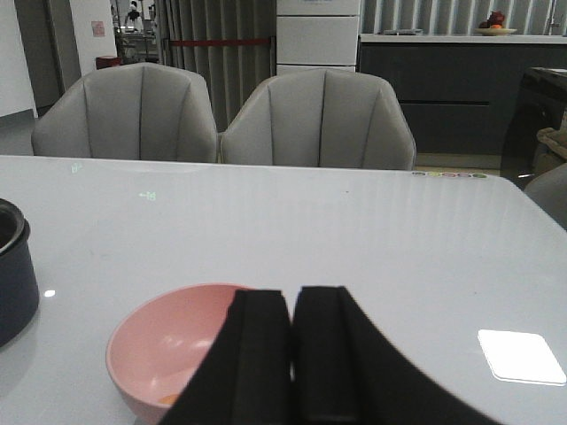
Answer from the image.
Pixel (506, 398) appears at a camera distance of 34.6cm.
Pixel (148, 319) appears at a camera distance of 35.0cm.
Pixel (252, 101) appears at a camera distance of 113.6cm.
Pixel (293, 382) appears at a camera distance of 8.8cm.
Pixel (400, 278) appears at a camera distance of 50.6cm.
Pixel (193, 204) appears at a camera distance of 70.7cm.
